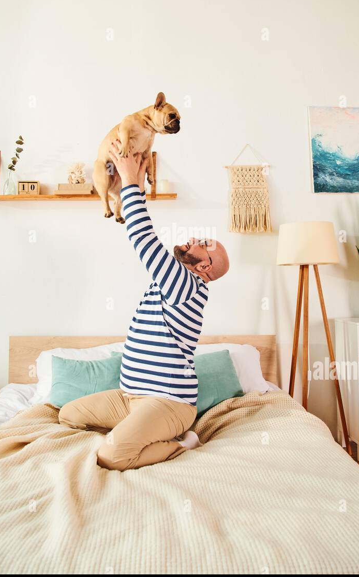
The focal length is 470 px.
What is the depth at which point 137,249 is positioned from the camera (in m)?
1.59

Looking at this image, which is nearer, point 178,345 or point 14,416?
point 178,345

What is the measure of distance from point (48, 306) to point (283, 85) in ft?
6.58

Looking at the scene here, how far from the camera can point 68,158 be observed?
2.77 metres

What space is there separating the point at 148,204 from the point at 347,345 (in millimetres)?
1455

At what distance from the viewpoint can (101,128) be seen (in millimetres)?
2777

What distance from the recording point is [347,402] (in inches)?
111

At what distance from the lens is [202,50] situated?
2.83 meters

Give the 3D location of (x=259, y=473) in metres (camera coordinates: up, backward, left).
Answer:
(-0.55, -1.42, -0.24)

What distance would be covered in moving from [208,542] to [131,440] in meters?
0.53

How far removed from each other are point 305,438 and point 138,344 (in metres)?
0.69

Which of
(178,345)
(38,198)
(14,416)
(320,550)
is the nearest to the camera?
(320,550)

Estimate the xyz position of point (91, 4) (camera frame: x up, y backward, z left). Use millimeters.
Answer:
(1740, -2783, 539)

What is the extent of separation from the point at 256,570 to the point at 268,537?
0.11 meters

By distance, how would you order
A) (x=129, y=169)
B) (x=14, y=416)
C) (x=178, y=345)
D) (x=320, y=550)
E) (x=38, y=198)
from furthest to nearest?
(x=38, y=198) → (x=14, y=416) → (x=178, y=345) → (x=129, y=169) → (x=320, y=550)

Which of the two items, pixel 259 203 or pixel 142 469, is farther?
pixel 259 203

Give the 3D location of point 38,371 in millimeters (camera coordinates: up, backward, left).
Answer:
(-428, -2468, 731)

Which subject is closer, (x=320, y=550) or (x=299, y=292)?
(x=320, y=550)

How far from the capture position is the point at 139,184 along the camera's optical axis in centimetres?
148

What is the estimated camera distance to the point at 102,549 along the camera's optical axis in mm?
1017

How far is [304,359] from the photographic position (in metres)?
2.64

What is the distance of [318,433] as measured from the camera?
69.8 inches

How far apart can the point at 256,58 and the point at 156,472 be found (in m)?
2.51
